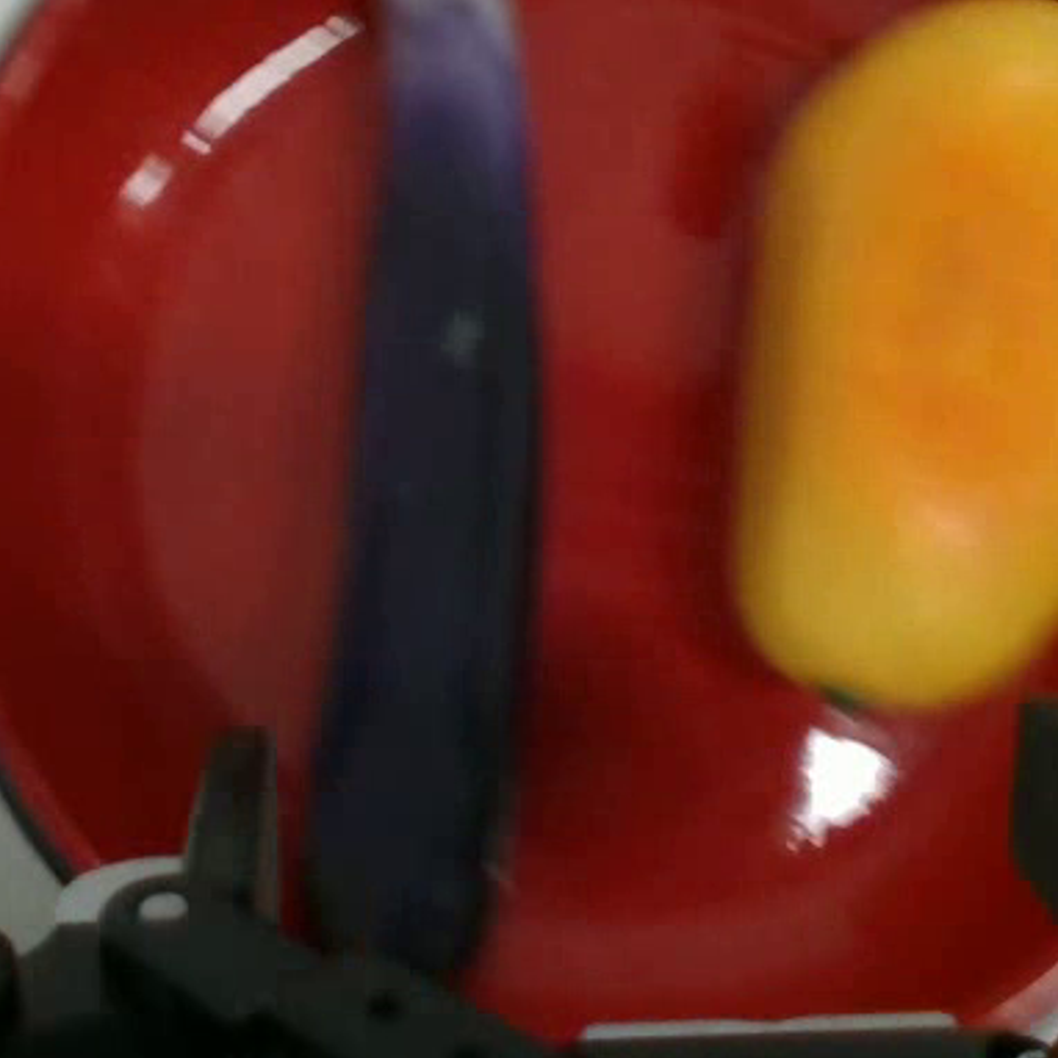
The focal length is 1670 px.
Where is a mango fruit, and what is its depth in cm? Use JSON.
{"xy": [937, 350], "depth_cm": 24.5}
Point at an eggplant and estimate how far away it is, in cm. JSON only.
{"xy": [427, 541], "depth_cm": 29.2}
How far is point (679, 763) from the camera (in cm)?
29.8
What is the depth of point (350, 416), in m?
0.305
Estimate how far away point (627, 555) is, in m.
0.301
